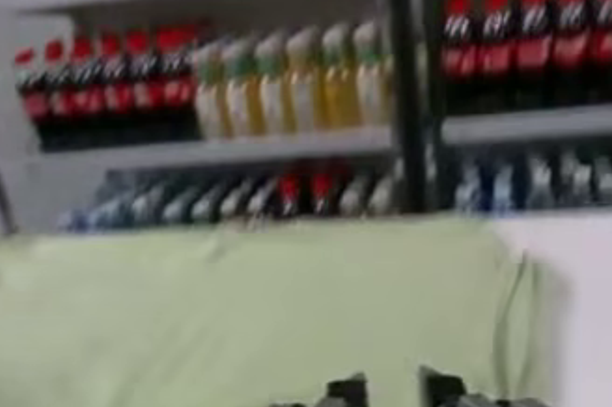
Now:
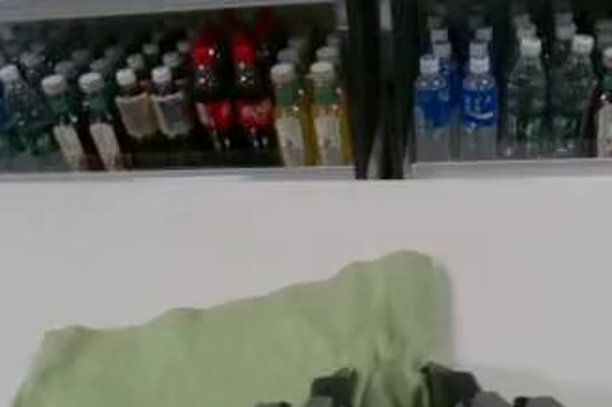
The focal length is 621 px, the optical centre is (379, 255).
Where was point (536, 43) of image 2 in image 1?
[546, 178]
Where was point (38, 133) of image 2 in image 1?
hidden
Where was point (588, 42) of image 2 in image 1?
[587, 175]
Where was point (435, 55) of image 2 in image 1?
[468, 186]
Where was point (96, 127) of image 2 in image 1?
hidden
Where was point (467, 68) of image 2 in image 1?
[493, 195]
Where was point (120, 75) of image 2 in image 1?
[224, 202]
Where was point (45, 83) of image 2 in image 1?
[166, 209]
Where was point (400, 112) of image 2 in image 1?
hidden
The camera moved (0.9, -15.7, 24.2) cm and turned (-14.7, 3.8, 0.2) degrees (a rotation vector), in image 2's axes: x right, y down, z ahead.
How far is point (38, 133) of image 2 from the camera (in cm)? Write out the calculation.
In image 1: hidden, so can't triangulate
Depth ≈ 120.1 cm
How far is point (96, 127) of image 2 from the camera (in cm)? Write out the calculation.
In image 1: hidden, so can't triangulate
Depth ≈ 117.7 cm
